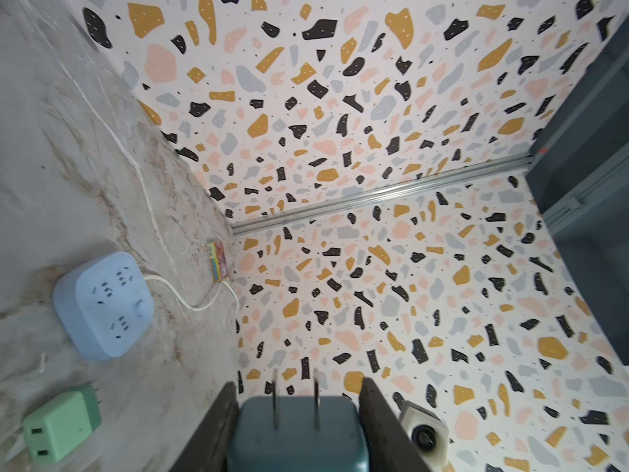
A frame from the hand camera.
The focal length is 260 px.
Q: Check the photo: how much farther is the surface at (126, 428) than the surface at (43, 292)?
Options: 1.6 in | 2.3 in
A: 2.3 in
Q: Check the photo: how much farther is the surface at (262, 375) than the teal square plug adapter @ (296, 433)?
Options: 11.2 in | 2.3 in | 24.6 in | 5.1 in
A: 24.6 in
Q: Check the photo: how much farther is the surface at (274, 342) than the surface at (85, 142)?
Options: 16.6 in | 8.1 in
A: 16.6 in
Q: How far is the surface at (565, 31) from where the picture was taken?
Options: 23.1 in | 14.2 in
A: 23.1 in
Q: Could you estimate how far the surface at (295, 72) is from the camera?
Options: 20.2 in | 4.5 in | 7.4 in | 12.2 in
A: 20.2 in
Q: dist the teal square plug adapter @ (296, 433) to the surface at (262, 375)?
Options: 27.8 in | 8.6 in | 4.8 in | 15.5 in
A: 27.8 in
Q: If you measured straight from the surface at (126, 428) to the surface at (565, 31) with a ruler, what would you get?
Options: 38.5 in | 15.8 in | 10.1 in | 24.6 in
A: 38.5 in
